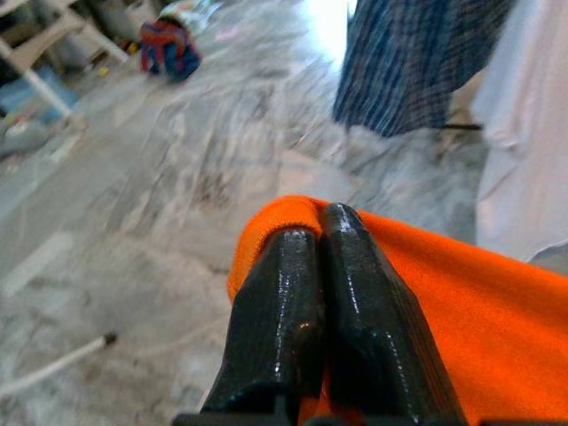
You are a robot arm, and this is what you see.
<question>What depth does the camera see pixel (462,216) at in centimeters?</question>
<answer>93.3</answer>
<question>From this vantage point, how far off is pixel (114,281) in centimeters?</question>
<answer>104.9</answer>
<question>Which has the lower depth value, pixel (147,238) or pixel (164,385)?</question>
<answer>pixel (164,385)</answer>
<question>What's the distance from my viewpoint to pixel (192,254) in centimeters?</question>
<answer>105.1</answer>
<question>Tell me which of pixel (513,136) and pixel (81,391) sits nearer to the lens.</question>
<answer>pixel (513,136)</answer>
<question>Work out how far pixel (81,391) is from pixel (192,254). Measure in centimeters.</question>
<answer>42.5</answer>
